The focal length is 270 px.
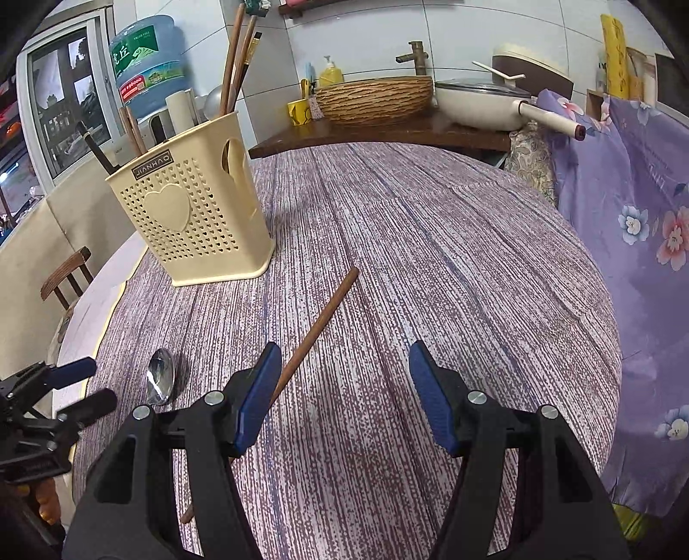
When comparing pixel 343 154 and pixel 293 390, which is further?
pixel 343 154

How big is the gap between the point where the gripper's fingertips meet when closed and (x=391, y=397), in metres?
0.050

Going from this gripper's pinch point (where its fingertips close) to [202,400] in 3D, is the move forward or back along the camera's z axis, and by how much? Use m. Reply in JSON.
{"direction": "back", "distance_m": 0.058}

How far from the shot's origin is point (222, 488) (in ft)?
0.135

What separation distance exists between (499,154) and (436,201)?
0.446m

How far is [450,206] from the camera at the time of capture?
0.293m

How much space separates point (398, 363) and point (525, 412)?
0.105 meters

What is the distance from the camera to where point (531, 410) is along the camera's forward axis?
4.67 inches

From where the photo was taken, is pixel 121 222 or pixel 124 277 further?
pixel 121 222

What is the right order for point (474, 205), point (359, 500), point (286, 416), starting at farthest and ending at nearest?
point (474, 205)
point (286, 416)
point (359, 500)

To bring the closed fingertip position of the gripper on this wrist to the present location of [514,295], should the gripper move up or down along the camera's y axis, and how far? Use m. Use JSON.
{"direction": "up", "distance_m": 0.022}

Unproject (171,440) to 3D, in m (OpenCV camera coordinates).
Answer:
(-0.056, 0.052, 0.059)

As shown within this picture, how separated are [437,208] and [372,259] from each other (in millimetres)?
118

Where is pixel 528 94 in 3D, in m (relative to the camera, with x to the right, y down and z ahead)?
(0.471, -0.472, 0.434)

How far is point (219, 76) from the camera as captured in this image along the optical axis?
63.9 centimetres

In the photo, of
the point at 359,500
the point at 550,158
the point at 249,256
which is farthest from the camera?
the point at 550,158

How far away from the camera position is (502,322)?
0.563 feet

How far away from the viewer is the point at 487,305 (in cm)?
18.6

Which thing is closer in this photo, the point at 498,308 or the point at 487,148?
the point at 498,308

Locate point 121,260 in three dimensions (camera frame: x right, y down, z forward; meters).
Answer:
(-0.422, -0.034, 0.365)

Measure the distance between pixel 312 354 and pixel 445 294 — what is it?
11.3 centimetres

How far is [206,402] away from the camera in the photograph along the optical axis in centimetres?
7.1

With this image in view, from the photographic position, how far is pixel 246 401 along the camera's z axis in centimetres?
7.6

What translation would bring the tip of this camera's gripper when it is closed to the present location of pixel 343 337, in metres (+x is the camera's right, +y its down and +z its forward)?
(-0.002, 0.007, 0.060)

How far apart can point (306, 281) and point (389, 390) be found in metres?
0.126

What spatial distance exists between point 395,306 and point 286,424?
118 millimetres

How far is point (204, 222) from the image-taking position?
213 mm
